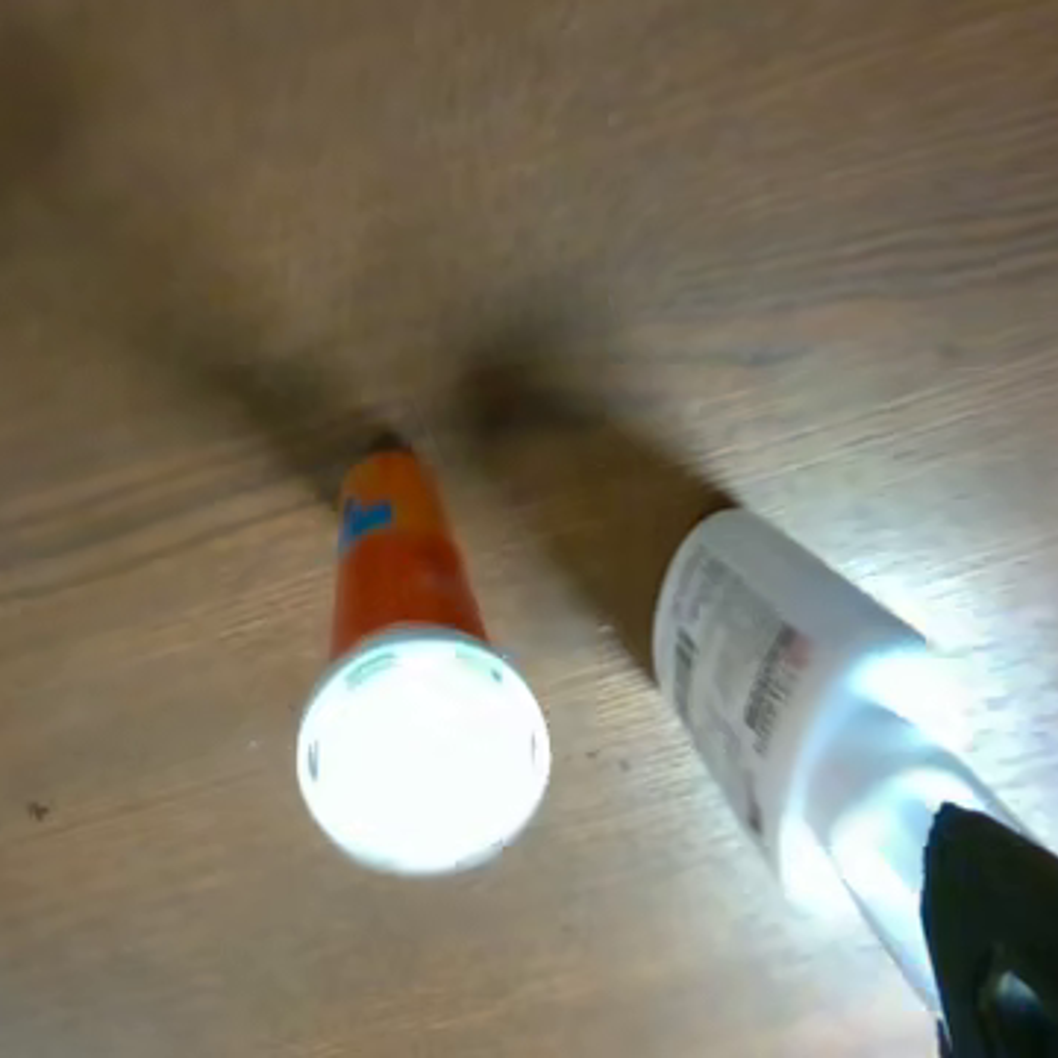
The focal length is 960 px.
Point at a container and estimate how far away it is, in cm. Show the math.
Location: (809, 689)
Endpoints: (756, 842), (921, 638)
Size in the image = sqrt((921 - 756)**2 + (842 - 638)**2) = 262 px
Real size ~ 5.5 cm
Depth = focal length * real size / size in the image = 960 * 5.5 / 262 = 20.2 cm
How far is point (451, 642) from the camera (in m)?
0.127
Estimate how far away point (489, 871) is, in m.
0.298
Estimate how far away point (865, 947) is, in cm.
31.2
